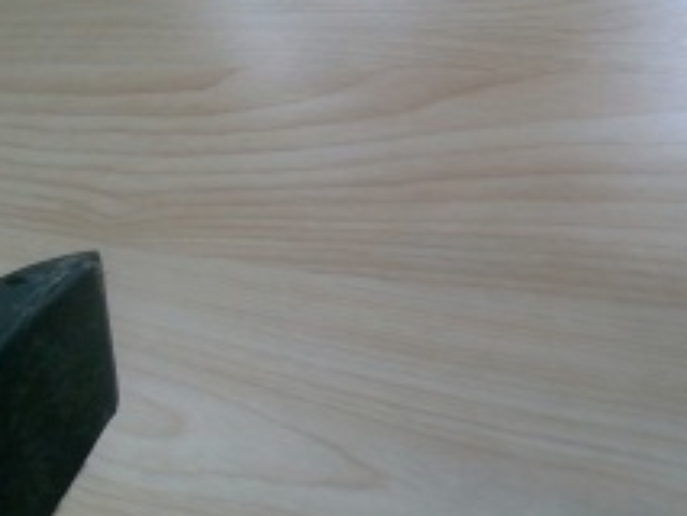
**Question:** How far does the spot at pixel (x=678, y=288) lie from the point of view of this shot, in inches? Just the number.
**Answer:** 6.0

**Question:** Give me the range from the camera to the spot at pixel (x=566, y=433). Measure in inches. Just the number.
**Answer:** 5.5

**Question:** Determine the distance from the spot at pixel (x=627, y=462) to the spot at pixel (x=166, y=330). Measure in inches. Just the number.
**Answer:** 4.5

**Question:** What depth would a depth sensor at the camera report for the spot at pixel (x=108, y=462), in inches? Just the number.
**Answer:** 6.4

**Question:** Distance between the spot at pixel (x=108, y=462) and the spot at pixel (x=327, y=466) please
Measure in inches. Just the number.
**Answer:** 2.1

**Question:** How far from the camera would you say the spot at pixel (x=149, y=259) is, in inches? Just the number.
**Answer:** 7.9

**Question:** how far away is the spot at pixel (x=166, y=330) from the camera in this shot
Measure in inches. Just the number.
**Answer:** 7.2

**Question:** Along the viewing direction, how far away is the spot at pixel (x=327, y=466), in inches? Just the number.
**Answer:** 5.8

